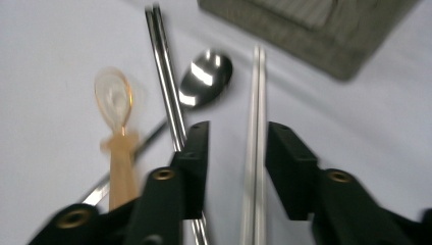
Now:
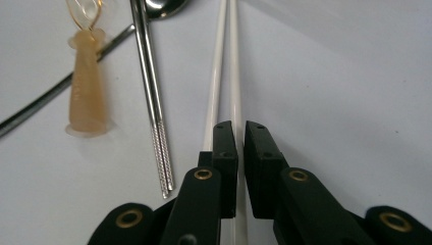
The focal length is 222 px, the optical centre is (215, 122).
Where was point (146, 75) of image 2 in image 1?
hidden
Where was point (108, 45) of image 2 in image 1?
[142, 145]
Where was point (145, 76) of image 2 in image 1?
hidden
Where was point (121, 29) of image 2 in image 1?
[155, 124]
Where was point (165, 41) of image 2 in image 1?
hidden
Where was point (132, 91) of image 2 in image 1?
hidden
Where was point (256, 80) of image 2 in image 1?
hidden
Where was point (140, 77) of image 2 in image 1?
hidden
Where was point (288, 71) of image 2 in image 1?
hidden
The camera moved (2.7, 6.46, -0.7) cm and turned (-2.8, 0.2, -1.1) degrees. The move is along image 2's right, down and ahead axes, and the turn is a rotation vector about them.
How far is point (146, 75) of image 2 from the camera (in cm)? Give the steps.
Same point in image 1: hidden, so can't triangulate
Depth ≈ 15.1 cm
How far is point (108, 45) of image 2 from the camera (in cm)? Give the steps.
Same point in image 1: (142, 145)
Lens distortion: small
Corrected for the turn = (142, 145) rotated by (2.8, -0.2, 1.1) degrees = (141, 133)
Shift in y = 133 - 45 = 88 px
Pixels from centre = 133 - 122 = 11 px
Depth = (focal length · move down - pixels from centre · move ahead) / shift = (222 · 6.46 - 11 · (-0.7)) / 88 = (1434.12 - (-7.7)) / 88 = 1441.82 / 88 = 16.4 cm
